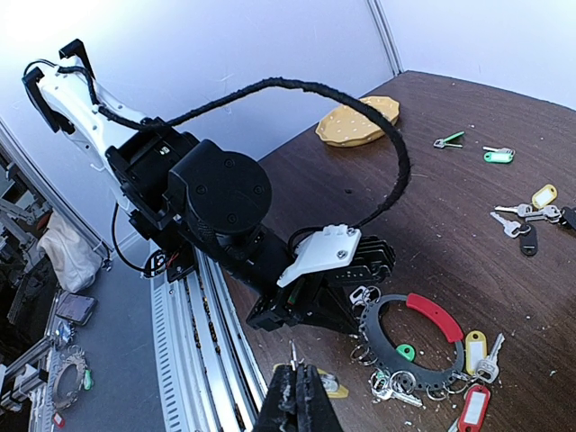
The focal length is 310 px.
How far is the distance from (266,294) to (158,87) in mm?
593

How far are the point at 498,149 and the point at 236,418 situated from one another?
0.548m

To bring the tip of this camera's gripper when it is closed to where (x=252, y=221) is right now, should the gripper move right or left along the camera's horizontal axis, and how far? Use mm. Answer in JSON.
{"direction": "left", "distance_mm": 27}

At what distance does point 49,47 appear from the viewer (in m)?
0.474

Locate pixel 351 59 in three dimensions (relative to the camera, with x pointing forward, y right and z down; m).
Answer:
(0.787, 0.169, -0.438)

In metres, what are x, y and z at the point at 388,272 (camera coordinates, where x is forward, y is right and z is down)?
(0.217, 0.071, 0.044)

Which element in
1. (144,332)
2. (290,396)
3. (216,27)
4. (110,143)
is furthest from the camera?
(216,27)

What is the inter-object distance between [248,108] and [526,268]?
0.686 meters

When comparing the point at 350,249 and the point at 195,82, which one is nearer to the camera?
the point at 350,249

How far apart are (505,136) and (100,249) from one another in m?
0.975

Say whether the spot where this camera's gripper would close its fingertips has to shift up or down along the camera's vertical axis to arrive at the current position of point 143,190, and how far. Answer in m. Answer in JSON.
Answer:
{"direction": "up", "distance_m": 0.075}

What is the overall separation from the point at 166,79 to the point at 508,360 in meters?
0.797

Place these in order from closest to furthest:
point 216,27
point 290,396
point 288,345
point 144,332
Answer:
point 290,396, point 288,345, point 144,332, point 216,27

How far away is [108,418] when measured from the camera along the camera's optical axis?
1.152 feet

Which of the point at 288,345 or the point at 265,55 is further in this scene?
the point at 265,55

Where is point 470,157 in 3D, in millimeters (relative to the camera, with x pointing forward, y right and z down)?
(437, 292, -91)

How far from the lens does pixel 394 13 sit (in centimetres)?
69.0

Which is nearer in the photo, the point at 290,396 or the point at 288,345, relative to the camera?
the point at 290,396

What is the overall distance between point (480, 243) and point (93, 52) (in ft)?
2.692

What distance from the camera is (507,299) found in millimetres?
265

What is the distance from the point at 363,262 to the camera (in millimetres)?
216

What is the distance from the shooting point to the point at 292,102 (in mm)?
779

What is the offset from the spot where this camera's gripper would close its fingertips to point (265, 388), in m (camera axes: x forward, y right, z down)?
(0.226, -0.032, 0.150)

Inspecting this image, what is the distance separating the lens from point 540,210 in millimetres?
309

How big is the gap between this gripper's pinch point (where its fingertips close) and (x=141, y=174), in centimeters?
22.4

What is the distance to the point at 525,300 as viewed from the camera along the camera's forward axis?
0.827ft

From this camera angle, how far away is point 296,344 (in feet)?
1.142
